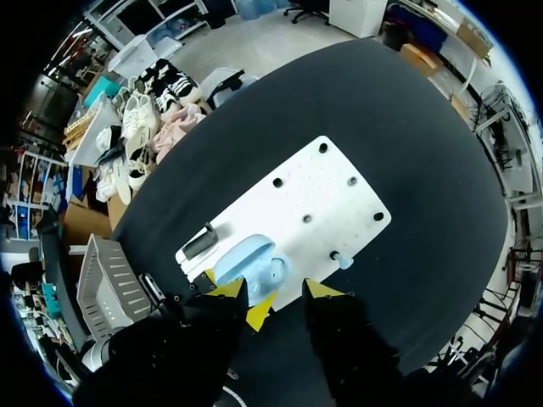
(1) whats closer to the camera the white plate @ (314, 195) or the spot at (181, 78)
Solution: the white plate @ (314, 195)
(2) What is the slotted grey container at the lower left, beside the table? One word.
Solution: Basket
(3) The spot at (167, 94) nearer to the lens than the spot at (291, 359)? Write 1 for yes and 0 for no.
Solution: 0
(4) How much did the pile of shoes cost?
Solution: Can't tell from the photo.
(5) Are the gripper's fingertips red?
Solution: No, they're yellow.
